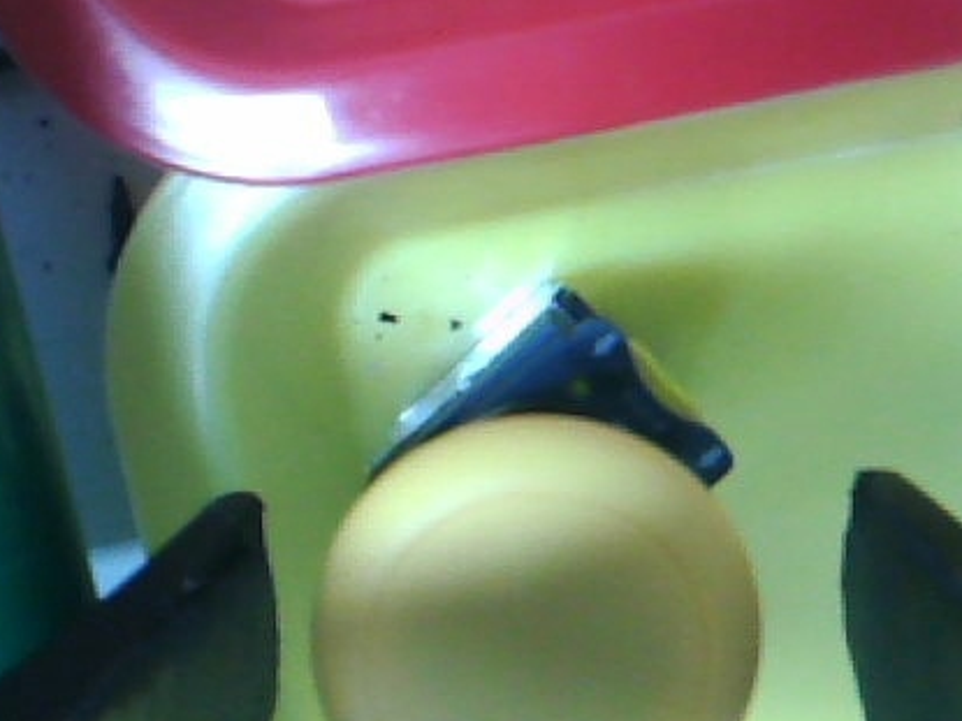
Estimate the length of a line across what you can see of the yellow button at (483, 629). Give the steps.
Physical size ≈ 3.8 cm
Edges: (314, 629), (756, 629)
Apparent size = 756 - 314 = 442 px
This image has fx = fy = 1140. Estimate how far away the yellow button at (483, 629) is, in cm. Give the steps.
Depth = focal length × physical size / apparent size = 1140 × 3.8 / 442 = 9.8 cm
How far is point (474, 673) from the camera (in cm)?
9.6
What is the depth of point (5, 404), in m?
0.109
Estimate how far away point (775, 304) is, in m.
0.173
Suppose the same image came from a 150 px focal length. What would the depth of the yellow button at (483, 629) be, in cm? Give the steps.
Depth = focal length × physical size / apparent size = 150 × 3.8 / 442 = 1.3 cm
